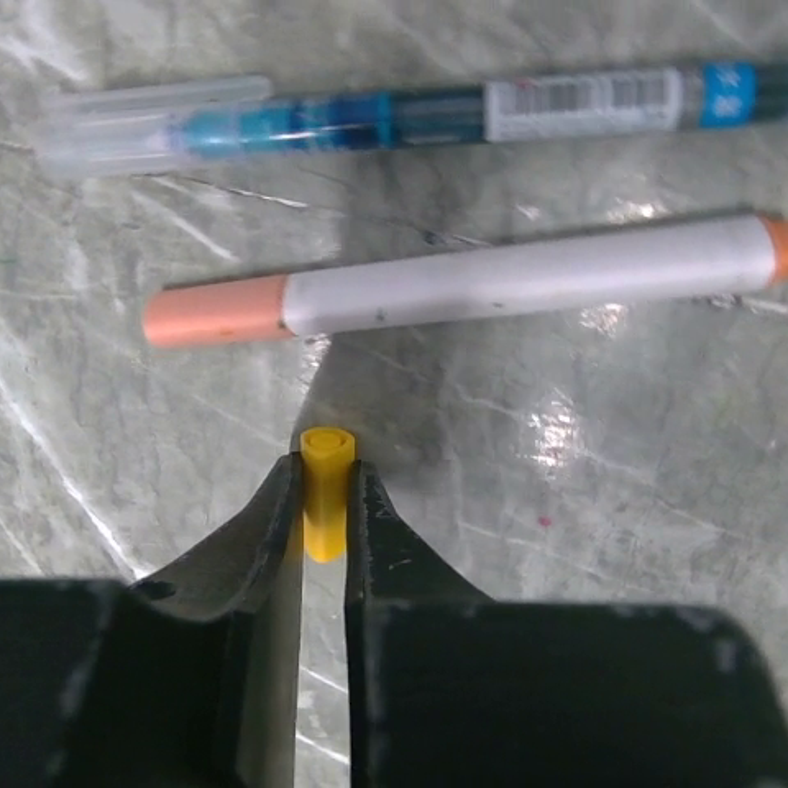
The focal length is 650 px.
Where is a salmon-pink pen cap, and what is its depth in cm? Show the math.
Location: (220, 312)
Edge pixels: (212, 284), (219, 342)
Apparent size = √((219 − 212)² + (342 − 284)²) = 58 px
Actual size ≈ 1.2 cm
Depth = focal length × actual size / apparent size = 650 × 1.2 / 58 = 13.4 cm
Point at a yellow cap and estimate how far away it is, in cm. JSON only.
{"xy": [325, 447], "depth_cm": 14.0}
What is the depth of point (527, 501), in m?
0.149
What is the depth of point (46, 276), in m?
0.141
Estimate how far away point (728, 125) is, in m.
0.103
